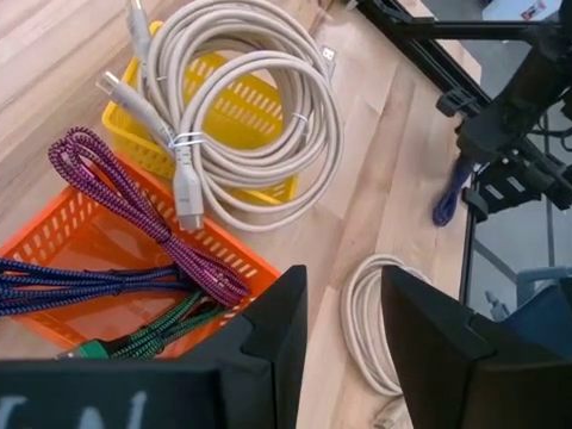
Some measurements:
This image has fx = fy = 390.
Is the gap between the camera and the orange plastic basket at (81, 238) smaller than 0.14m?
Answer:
no
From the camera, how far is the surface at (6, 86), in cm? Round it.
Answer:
30cm
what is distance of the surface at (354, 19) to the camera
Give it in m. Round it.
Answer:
0.58m
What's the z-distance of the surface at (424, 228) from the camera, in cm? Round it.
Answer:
50cm
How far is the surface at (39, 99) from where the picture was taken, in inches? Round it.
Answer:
12in
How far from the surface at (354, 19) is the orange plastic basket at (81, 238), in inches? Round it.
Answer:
20in
